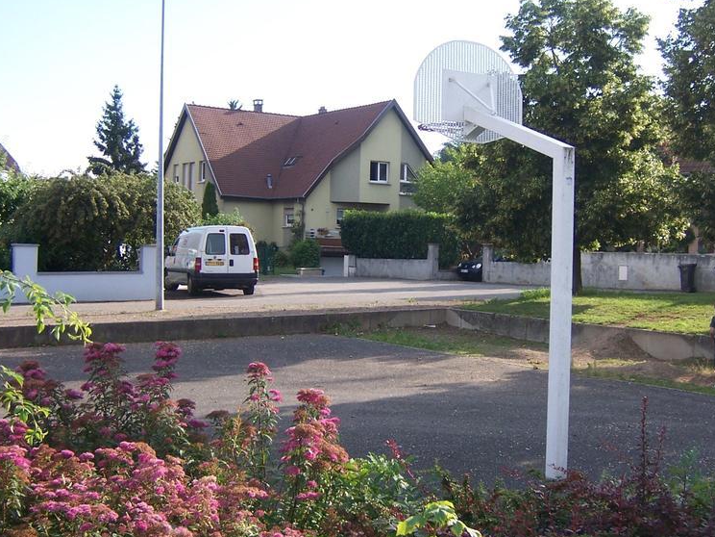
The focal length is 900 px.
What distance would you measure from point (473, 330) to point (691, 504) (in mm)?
15491

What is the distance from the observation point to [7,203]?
27.3 metres

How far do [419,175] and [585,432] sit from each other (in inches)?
1617

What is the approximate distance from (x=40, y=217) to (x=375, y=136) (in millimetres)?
27935

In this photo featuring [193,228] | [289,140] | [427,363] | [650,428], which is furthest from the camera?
[289,140]

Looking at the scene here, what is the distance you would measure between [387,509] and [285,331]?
1402 centimetres

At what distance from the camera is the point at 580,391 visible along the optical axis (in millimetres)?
12246

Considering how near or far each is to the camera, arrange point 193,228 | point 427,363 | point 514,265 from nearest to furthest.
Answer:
point 427,363
point 193,228
point 514,265

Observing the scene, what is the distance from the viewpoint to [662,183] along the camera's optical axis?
19.2 meters

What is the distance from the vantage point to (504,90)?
695 cm

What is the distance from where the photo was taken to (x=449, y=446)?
8.40 metres

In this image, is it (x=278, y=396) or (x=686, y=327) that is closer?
(x=278, y=396)

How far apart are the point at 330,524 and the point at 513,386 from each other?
8623mm

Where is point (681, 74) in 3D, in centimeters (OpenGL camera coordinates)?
(565, 337, -1559)

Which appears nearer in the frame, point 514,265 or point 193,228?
point 193,228

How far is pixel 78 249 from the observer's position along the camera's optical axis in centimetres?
2555

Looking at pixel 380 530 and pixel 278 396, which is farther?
pixel 278 396

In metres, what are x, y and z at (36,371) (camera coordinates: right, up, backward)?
(-1.98, -0.64, -5.58)

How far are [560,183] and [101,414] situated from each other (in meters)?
3.27

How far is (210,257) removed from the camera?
27.8m

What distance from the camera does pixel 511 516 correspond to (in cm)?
431

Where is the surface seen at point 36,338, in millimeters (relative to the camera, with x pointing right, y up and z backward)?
(-5509, -1194, -15542)

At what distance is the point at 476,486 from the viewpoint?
6359mm
